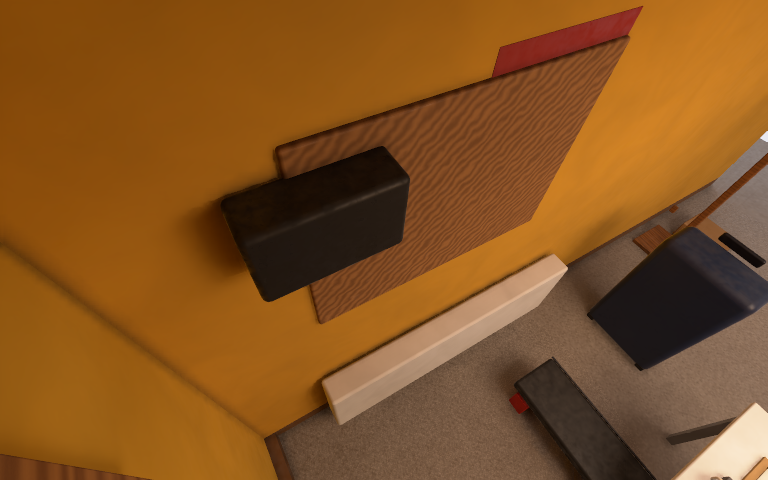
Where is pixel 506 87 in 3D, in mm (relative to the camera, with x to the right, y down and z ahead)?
(334, -416, 1026)

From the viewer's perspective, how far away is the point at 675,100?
176.7cm

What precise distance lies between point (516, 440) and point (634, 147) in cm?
191.7

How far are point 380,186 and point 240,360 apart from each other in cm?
96.9

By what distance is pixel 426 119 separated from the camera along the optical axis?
955mm

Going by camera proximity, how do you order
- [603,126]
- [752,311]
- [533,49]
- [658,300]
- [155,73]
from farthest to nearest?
[658,300] → [752,311] → [603,126] → [533,49] → [155,73]

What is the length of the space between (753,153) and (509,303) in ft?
13.851

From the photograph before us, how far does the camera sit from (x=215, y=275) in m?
1.004

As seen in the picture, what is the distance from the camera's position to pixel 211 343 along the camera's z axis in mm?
1236

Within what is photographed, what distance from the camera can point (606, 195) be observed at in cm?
230.6

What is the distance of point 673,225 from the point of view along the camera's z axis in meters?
3.622

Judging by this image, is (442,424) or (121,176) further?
(442,424)

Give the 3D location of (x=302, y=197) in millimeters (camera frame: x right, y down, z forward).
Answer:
(-179, -93, 828)

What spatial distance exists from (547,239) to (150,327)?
6.976 feet

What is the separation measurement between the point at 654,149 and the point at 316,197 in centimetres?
217.2

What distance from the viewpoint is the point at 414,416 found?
2.535 metres

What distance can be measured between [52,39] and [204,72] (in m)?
0.190

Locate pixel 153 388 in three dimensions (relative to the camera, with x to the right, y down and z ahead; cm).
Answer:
(-62.6, 40.3, 102.2)

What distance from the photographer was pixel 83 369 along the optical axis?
735 millimetres

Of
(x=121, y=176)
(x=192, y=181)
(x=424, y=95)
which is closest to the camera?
(x=121, y=176)

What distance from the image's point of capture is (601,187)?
7.030 feet

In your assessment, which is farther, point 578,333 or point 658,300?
point 578,333

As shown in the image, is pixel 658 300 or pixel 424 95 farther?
pixel 658 300
